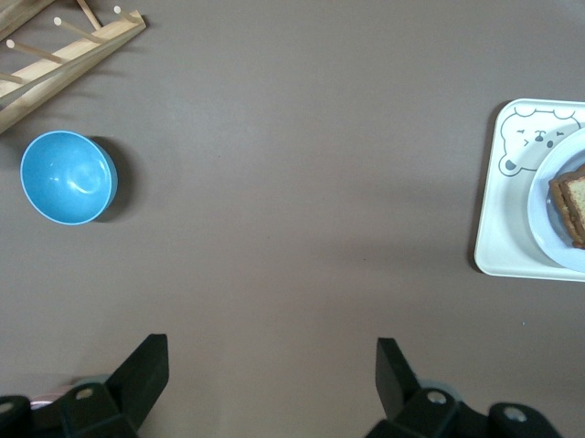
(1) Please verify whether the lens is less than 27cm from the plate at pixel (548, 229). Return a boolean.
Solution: false
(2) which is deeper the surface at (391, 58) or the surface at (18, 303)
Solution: the surface at (18, 303)
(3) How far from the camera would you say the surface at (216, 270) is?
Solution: about 57.7cm
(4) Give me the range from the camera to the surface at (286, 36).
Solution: about 51.1cm
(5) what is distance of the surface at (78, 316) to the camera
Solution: about 60.1cm
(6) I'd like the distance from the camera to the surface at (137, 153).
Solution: about 54.8cm
